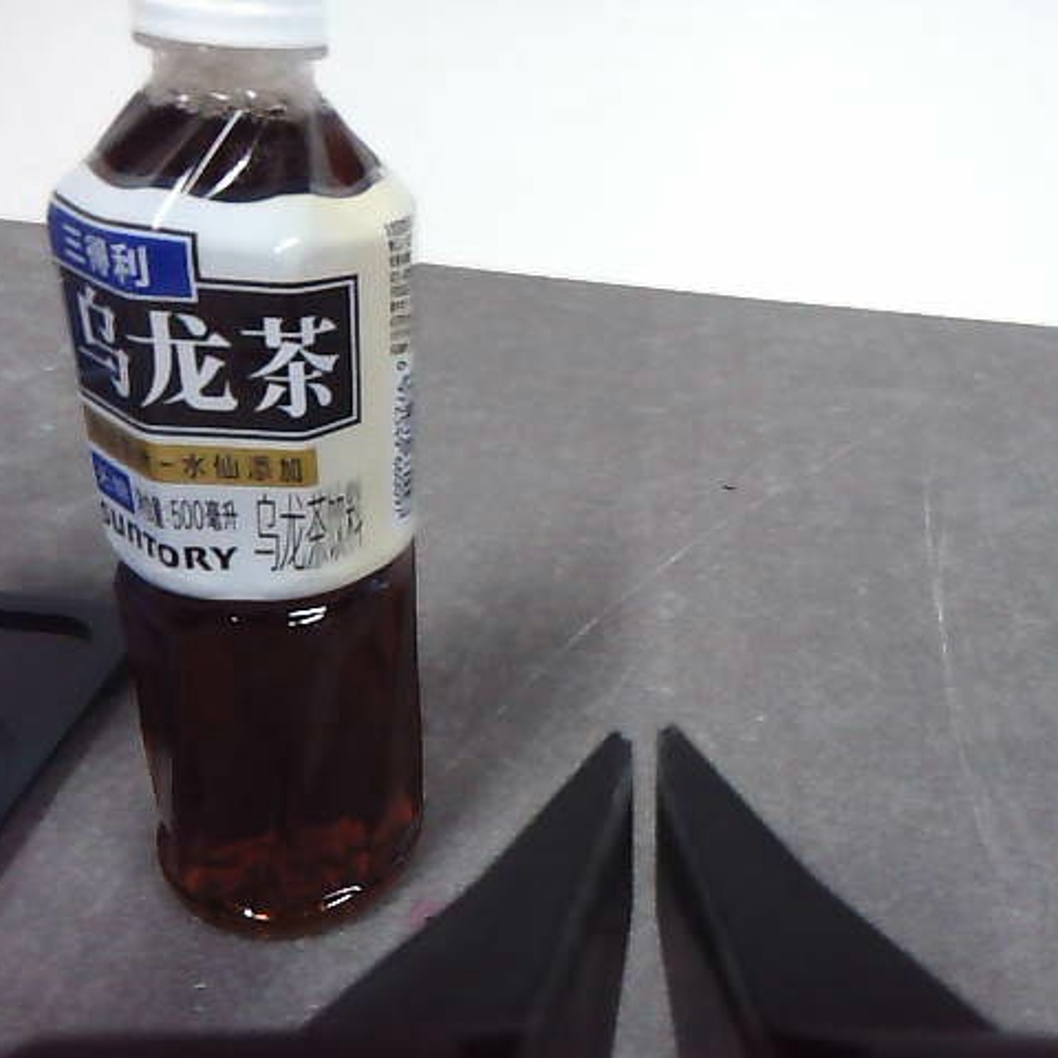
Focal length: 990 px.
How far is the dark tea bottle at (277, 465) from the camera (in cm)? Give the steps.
Physical span ≈ 5.8 cm
Endpoints: (91, 469), (410, 463)
Apparent span = √((410 − 91)² + (469 − 463)²) = 319 px
Depth = focal length × physical span ÷ apparent span = 990 × 5.8 ÷ 319 = 18.0 cm
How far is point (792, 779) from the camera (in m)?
0.30
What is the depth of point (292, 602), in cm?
19.1
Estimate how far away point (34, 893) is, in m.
0.24
